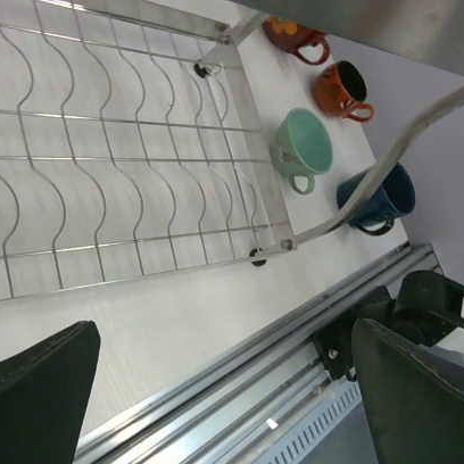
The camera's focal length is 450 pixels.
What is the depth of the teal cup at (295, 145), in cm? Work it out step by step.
True span ≈ 8.6 cm
Edge pixels: (278, 131), (327, 170)
Span in pixels = √((327 − 278)² + (170 − 131)²) = 63 px
Depth = focal length × true span / span in pixels = 450 × 8.6 / 63 = 61.4 cm
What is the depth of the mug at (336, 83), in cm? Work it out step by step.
True span ≈ 8.7 cm
Edge pixels: (331, 65), (348, 117)
Span in pixels = √((348 − 331)² + (117 − 65)²) = 55 px
Depth = focal length × true span / span in pixels = 450 × 8.7 / 55 = 71.2 cm
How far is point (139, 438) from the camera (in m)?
0.41
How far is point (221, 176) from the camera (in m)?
0.56
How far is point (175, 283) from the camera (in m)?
0.48
